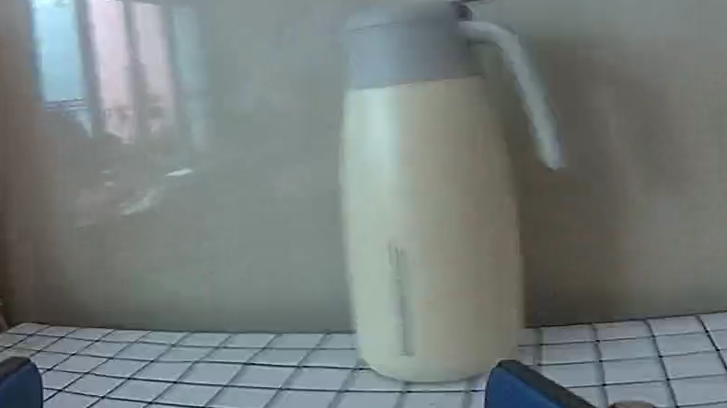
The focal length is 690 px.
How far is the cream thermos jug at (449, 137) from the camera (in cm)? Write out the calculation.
True size ≈ 26.7 cm
Endpoints: (442, 0), (463, 377)
Apparent size = √((463 − 442)² + (377 − 0)²) = 378 px
Distance = focal length × true size ÷ apparent size = 690 × 26.7 ÷ 378 = 48.7 cm
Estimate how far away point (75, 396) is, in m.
0.540
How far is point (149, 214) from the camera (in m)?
0.714
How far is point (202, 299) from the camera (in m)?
0.702
